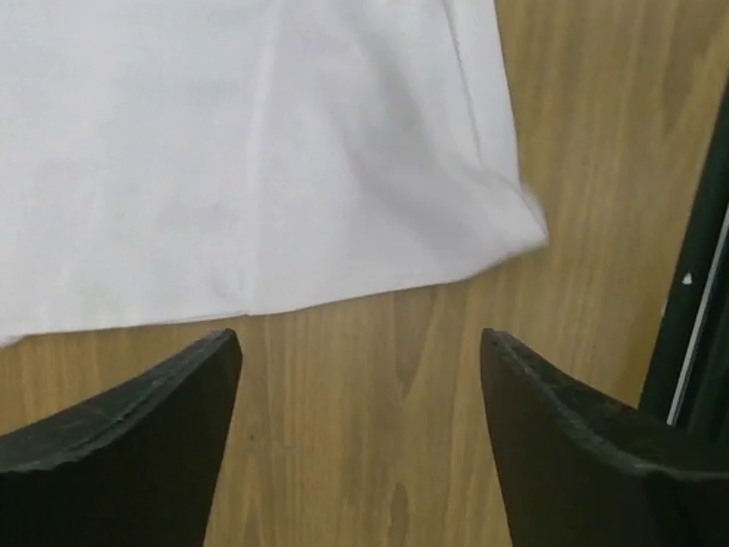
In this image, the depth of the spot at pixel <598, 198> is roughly 23 centimeters.
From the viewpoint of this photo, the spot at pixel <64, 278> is 28 centimeters away.
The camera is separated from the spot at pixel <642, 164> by 23 centimeters.
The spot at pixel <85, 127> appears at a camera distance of 26 centimeters.
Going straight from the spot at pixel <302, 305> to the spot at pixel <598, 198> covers 14 centimeters.
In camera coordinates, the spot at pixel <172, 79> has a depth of 25 centimeters.
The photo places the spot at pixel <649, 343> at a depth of 24 centimeters.
